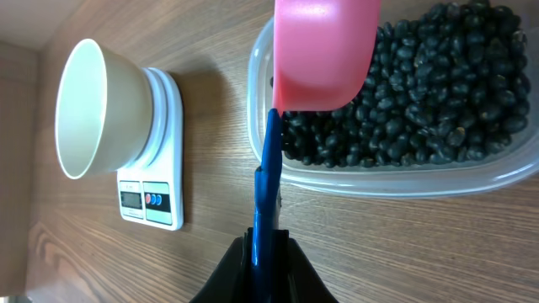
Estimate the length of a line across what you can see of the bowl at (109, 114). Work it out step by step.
True size ≈ 14.0 cm
Edge pixels: (103, 46), (103, 172)
Size in the image = 172 − 46 = 126 px
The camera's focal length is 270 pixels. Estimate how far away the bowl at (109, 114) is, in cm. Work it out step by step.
Depth = focal length × true size ÷ size in the image = 270 × 14.0 ÷ 126 = 30.0 cm
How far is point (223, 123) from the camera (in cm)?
31.3
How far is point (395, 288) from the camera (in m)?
0.193
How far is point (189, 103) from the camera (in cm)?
35.7
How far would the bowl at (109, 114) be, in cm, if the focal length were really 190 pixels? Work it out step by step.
Depth = focal length × true size ÷ size in the image = 190 × 14.0 ÷ 126 = 21.1 cm
